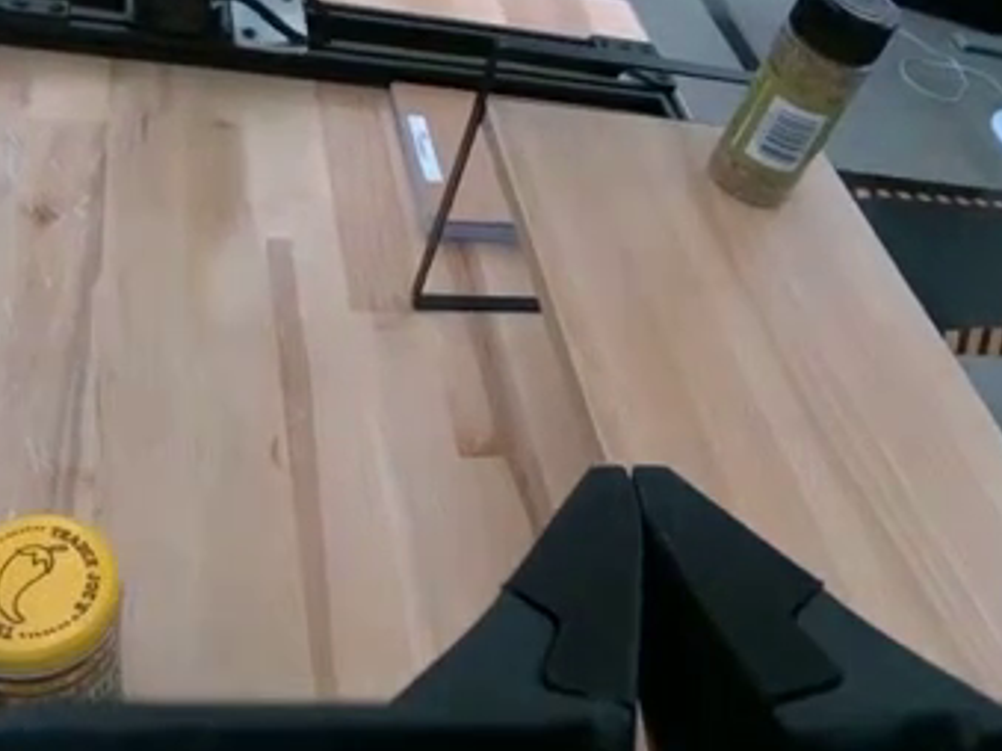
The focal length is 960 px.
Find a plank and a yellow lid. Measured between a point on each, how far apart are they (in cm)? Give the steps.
Plank: pixel (764, 368), depth ~ 40.2 cm
Yellow lid: pixel (33, 589), depth ~ 29.4 cm
Gap across the image ~ 25.8 cm
Depth gap = 40.2 - 29.4 = 10.8 cm
Total distance = sqrt(gap across the image**2 + depth gap**2) = sqrt(25.8**2 + 10.8**2) = 28.0 cm
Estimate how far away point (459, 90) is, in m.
0.73
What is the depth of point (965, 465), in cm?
39.9
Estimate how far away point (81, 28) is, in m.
0.62
